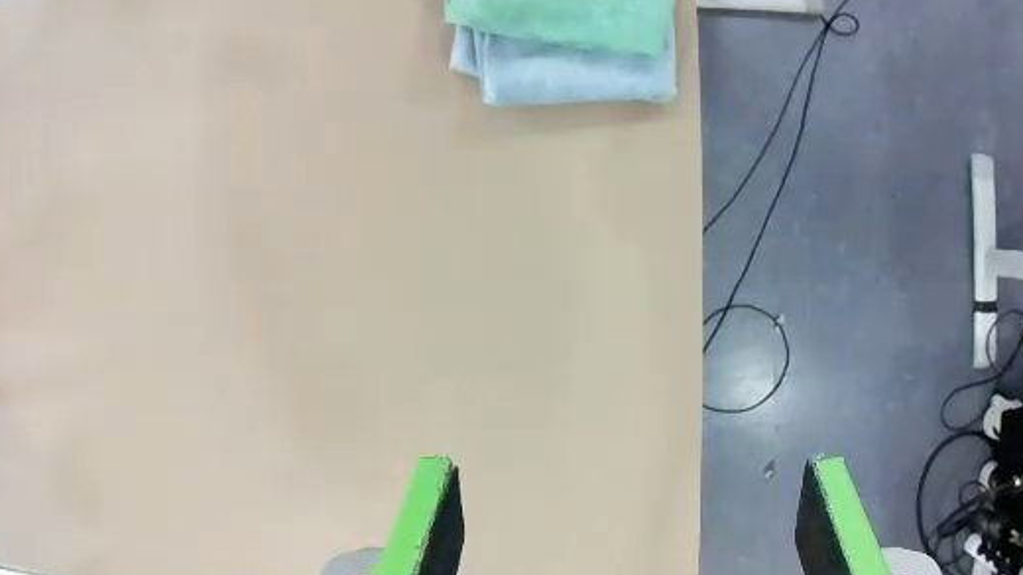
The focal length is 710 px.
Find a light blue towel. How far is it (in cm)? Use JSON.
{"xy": [518, 71], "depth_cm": 51.7}
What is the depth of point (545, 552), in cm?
57.9
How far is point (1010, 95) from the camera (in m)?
1.524
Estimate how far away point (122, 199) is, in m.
0.520
